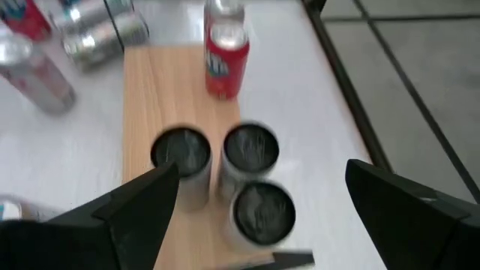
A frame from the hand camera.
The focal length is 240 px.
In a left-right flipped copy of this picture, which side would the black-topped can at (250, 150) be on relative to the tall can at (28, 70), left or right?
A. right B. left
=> B
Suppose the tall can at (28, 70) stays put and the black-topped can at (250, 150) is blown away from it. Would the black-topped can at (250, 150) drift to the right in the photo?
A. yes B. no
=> A
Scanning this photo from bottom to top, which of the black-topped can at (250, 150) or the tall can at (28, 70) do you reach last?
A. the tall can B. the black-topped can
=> A
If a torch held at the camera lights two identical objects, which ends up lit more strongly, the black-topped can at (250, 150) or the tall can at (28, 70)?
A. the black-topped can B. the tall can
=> A
